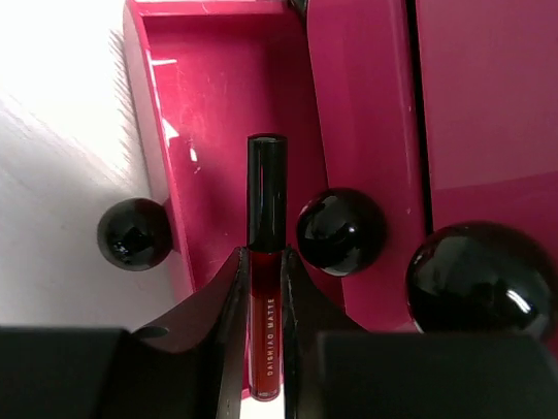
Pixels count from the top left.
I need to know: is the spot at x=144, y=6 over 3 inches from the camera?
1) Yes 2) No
1
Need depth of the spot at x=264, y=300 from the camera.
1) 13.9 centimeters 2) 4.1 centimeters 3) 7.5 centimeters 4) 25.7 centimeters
1
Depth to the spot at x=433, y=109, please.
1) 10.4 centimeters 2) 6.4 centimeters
1
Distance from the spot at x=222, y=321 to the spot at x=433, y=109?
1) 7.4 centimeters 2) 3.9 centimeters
1
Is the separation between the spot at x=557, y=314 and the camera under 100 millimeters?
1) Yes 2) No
1
